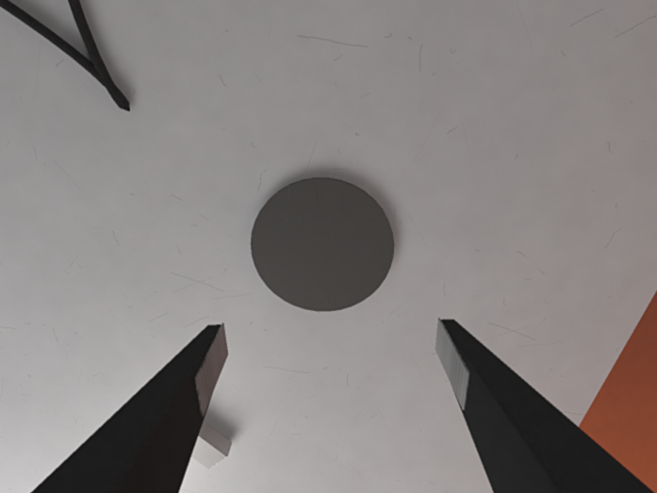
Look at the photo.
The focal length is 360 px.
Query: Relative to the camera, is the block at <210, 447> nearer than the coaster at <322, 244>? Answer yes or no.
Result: no
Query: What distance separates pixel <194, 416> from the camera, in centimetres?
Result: It's roughly 12 centimetres from the lens.
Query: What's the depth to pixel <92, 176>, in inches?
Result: Approximately 9 inches.
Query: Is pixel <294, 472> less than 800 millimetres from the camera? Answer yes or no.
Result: yes
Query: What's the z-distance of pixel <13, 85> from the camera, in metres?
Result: Maybe 0.22 metres.
